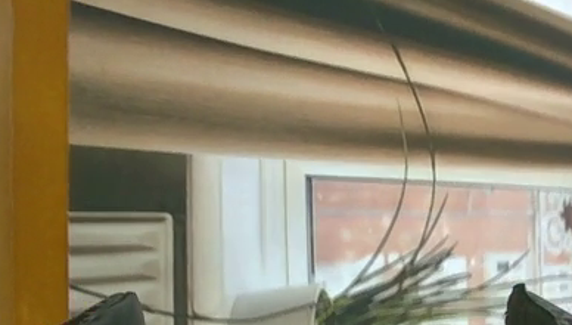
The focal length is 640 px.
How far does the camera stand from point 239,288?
24.7 cm

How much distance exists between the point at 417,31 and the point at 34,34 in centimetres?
19.3

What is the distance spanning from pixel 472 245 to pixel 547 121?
0.108 m

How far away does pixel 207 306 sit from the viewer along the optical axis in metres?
0.237

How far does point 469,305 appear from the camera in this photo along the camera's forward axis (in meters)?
0.337

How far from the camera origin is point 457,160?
13.47 inches

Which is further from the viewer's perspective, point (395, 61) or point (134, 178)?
point (395, 61)

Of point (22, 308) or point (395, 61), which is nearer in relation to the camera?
point (22, 308)

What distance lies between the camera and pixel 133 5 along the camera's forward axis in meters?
0.228

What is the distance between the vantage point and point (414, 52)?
0.327m

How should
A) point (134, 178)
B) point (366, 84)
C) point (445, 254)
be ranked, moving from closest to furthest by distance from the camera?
point (134, 178)
point (366, 84)
point (445, 254)

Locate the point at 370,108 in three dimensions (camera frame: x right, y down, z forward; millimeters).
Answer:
(41, -25, 305)

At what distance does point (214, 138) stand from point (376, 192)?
0.305 feet

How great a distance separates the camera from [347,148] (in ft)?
0.962

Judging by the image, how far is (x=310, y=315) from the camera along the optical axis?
10.57 inches

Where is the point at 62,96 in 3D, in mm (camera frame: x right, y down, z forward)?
(-68, -20, 204)

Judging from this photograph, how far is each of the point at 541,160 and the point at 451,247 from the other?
0.336ft

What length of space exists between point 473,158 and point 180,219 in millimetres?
186

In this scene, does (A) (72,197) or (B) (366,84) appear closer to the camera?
(A) (72,197)

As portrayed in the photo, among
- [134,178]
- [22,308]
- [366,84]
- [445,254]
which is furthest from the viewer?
[445,254]

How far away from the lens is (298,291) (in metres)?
0.266

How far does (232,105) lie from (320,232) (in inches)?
2.67

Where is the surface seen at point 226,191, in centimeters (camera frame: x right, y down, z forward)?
(-2.2, 1.2, 24.7)
